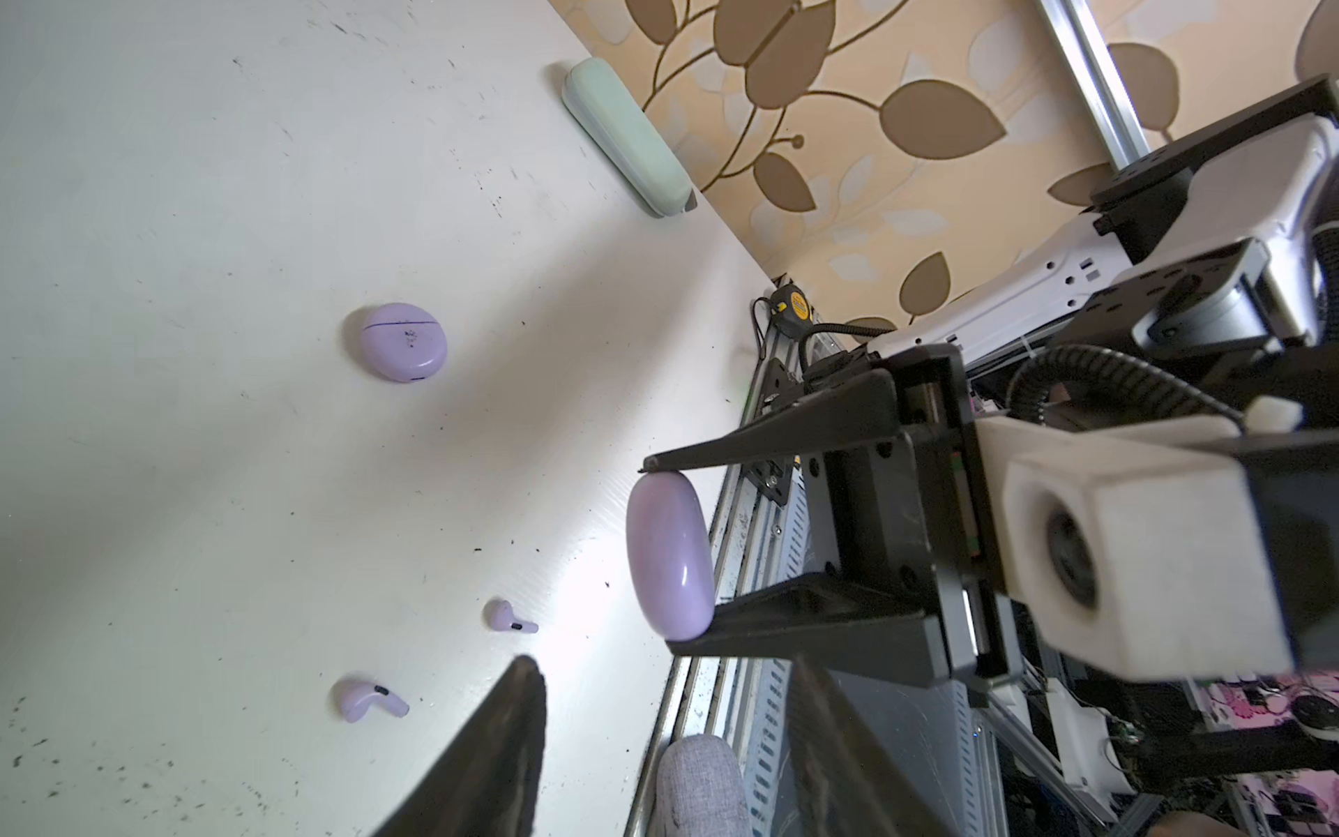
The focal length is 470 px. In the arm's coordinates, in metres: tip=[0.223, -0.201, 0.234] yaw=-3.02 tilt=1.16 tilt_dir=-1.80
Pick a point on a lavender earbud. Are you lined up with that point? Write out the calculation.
Lavender earbud: pixel (360, 692)
Where the gripper would land if lowered straight down: (392, 718)
Gap right in the image ≈ -0.019 m
Gap up in the image ≈ 0.010 m
Image right, in the arm's axes = (cos(yaw), sin(yaw)) = (cos(-3.02), sin(-3.02)) = (-0.993, -0.121)
Image up, in the arm's axes = (-sin(yaw), cos(yaw)) = (0.121, -0.993)
Move = gap right × image right + gap up × image up = -0.019 × (-0.993, -0.121) + 0.010 × (0.121, -0.993) = (0.020, -0.008) m
Target = tip + move = (0.223, -0.201) + (0.020, -0.008) = (0.243, -0.209) m
Distance to move = √(0.020² + (-0.008)²) = 0.022 m
Lined up (within 0.02 m)? 0.022 ≥ 0.02, so no
